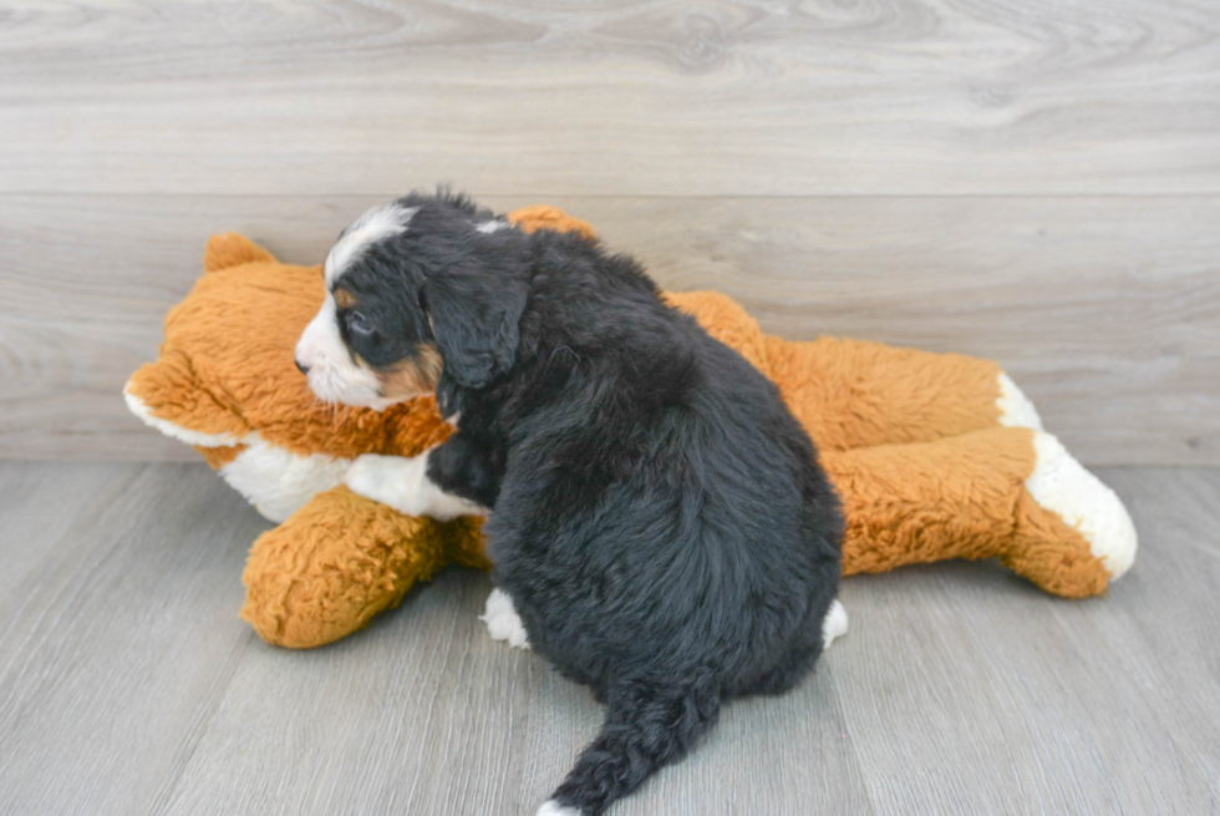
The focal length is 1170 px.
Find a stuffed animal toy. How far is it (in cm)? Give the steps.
Pixel: (849, 401)
Opposite edges: (132, 409), (1111, 491)
Span in the image = √((1111 - 132)² + (491 - 409)²) = 982 px
Physical span ≈ 54.0 cm
Depth = focal length · physical span / span in the image = 1170 · 54.0 / 982 = 64.3 cm
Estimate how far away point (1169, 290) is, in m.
0.731
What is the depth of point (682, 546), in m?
0.515
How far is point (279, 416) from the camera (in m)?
0.628
